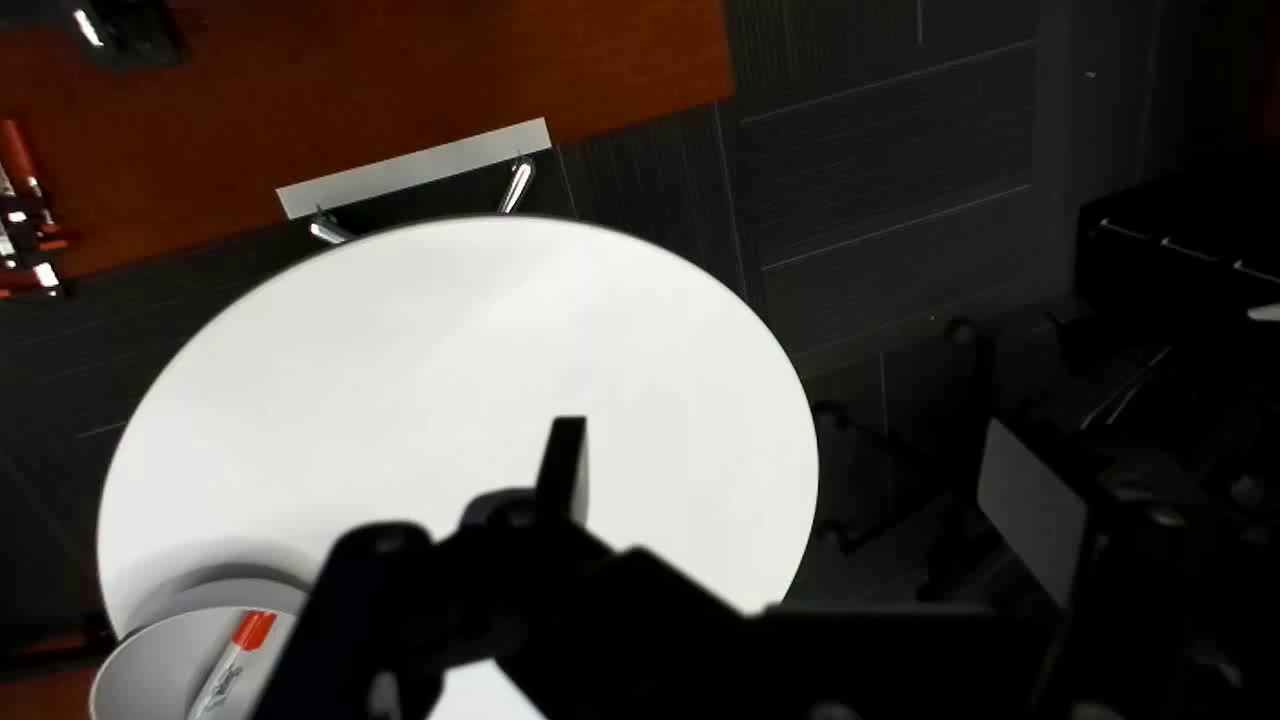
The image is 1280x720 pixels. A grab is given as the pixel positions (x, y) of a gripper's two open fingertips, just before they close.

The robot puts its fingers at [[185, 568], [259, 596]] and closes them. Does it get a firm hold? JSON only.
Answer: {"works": false, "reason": "slips"}

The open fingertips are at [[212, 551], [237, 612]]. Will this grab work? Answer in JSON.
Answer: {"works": true}

